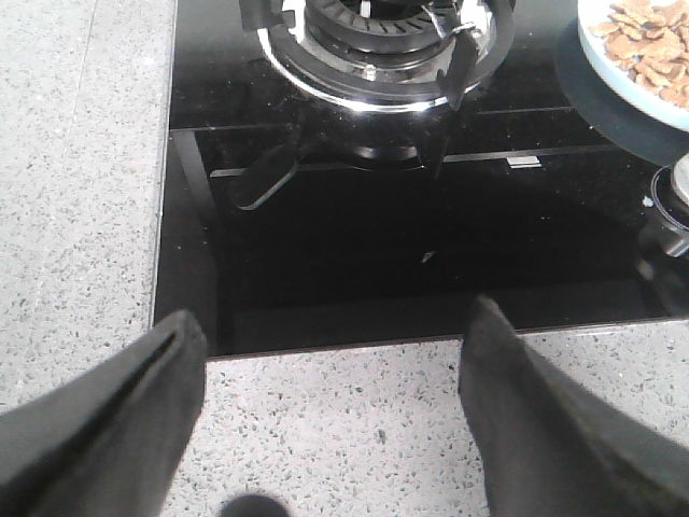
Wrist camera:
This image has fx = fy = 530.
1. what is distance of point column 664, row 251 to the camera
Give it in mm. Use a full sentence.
In camera coordinates, point column 664, row 251 has a depth of 300 mm.
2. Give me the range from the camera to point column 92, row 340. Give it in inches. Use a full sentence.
Seen from the camera, point column 92, row 340 lies at a depth of 10.3 in.
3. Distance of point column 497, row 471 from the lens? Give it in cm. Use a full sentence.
Looking through the camera, point column 497, row 471 is about 9.8 cm away.
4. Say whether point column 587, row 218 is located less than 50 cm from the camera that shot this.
yes
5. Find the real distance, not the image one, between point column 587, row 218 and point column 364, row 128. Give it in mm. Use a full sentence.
distance from point column 587, row 218 to point column 364, row 128 is roughly 144 mm
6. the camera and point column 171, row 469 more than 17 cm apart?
no
